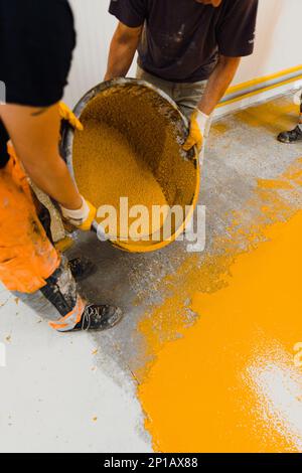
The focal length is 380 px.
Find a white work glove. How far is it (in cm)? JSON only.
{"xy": [81, 215], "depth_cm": 109.6}
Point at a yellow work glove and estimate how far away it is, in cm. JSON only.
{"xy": [196, 131], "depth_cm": 134.4}
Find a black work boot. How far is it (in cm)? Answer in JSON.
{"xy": [99, 317], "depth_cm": 142.0}
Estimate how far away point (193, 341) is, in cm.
143.2
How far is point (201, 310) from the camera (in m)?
1.51
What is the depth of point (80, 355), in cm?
139.6
